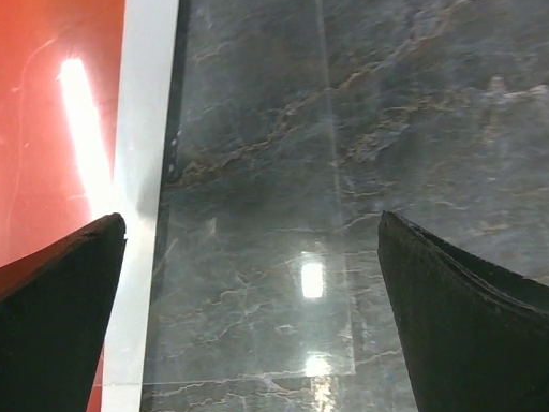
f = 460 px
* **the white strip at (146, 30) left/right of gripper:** left
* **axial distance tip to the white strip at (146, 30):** 4.4cm
